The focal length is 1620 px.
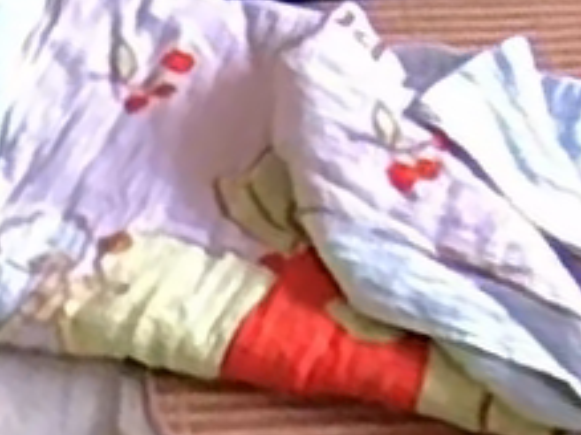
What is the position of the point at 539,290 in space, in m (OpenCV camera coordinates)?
(0.087, 0.025, 0.560)

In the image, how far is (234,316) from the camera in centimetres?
56.7

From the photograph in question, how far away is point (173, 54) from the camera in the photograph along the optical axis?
2.190ft

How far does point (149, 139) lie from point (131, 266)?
0.069 m

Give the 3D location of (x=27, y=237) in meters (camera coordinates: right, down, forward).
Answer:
(-0.096, 0.007, 0.595)

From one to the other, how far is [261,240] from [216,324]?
0.152ft

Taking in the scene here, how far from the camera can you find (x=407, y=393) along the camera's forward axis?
1.797 ft

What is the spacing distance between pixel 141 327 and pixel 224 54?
6.04 inches

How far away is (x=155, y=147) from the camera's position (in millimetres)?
626

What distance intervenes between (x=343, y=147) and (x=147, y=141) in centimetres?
8.1

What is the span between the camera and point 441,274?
22.30 inches

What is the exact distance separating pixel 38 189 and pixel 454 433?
180 mm

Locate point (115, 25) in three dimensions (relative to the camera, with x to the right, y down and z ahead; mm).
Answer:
(-72, -80, 671)

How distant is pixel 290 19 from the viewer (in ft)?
2.248

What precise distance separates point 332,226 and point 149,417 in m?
0.094

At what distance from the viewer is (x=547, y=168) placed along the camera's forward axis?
0.624 metres

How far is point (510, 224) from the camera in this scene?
0.580 m

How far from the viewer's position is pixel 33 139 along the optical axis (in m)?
0.636
